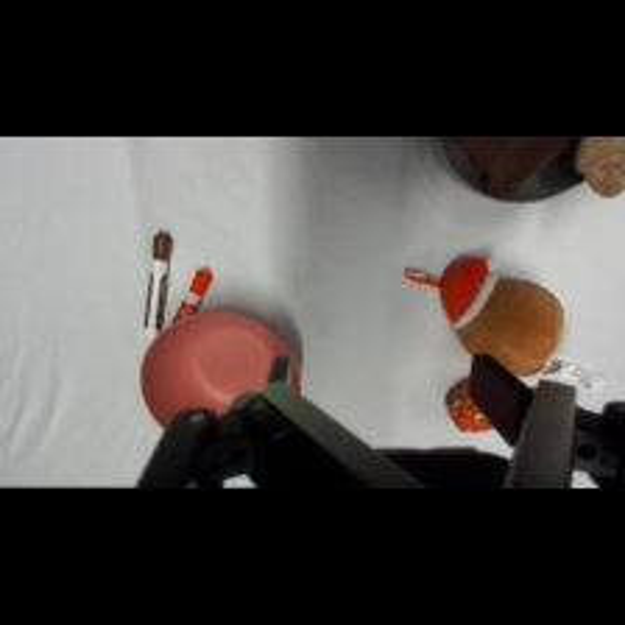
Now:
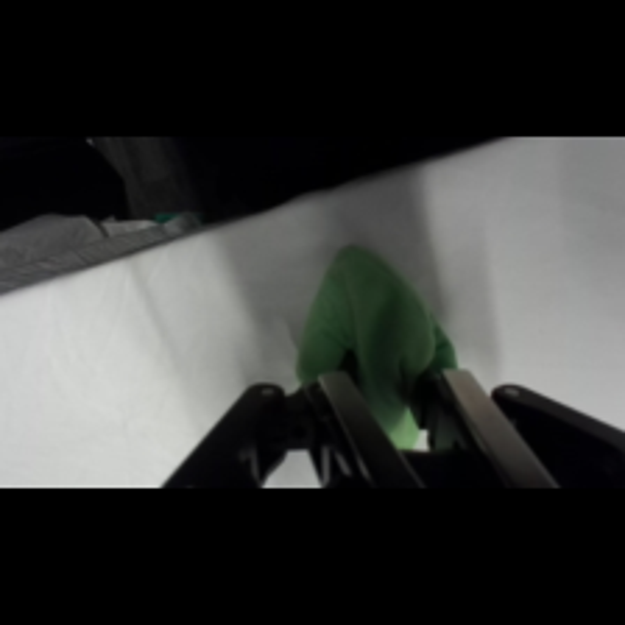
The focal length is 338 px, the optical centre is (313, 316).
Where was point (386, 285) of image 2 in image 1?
out of view
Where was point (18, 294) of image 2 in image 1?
out of view
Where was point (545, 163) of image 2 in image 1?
out of view
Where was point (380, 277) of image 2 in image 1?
out of view
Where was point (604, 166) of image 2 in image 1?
out of view
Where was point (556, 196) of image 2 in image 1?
out of view
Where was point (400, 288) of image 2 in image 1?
out of view
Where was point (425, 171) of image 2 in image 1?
out of view
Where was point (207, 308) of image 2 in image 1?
out of view
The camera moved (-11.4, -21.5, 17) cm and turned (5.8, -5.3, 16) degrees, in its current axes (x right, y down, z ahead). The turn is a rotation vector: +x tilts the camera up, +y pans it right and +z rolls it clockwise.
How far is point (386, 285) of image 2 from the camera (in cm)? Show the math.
In image 1: out of view, so can't triangulate
Estimated depth ≈ 13.5 cm
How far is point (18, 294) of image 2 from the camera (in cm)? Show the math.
In image 1: out of view, so can't triangulate
Estimated depth ≈ 17.3 cm
